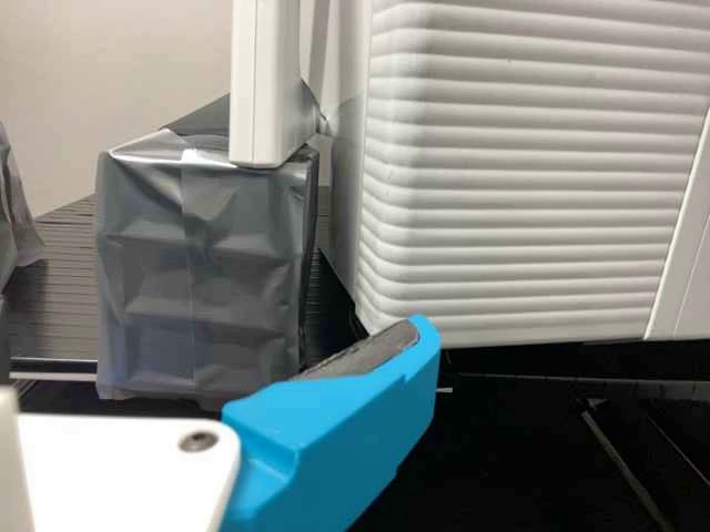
- Let me know the depth of the point at (192, 295). I need it in centimeters.
- I'd say 21.4 cm.
- Which one is closer up, the point at (541, 397) or the point at (640, 313)?
- It's the point at (640, 313).
- Any idea how far the point at (676, 188) is from the point at (541, 397)? I need it in centimeters.
- Straight line: 15.7 cm.
- distance from camera to the point at (342, 176)? I need it in centimeters.
- Roughly 25.0 cm.
- Tell me: the point at (29, 279) or the point at (661, 48), which is nearer the camera?
- Going with the point at (661, 48).
- Depth estimate for the point at (676, 188), please. I need it in centimeters.
- 19.4 cm from the camera.
